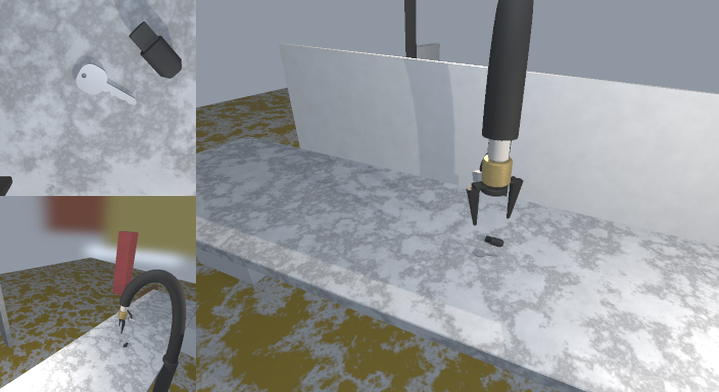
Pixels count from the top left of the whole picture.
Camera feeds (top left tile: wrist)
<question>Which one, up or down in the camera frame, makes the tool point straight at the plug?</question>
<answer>up</answer>
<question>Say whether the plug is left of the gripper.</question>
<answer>nope</answer>
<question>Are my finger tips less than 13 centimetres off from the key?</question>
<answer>yep</answer>
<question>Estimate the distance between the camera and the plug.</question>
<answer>roughly 15.4 centimetres</answer>
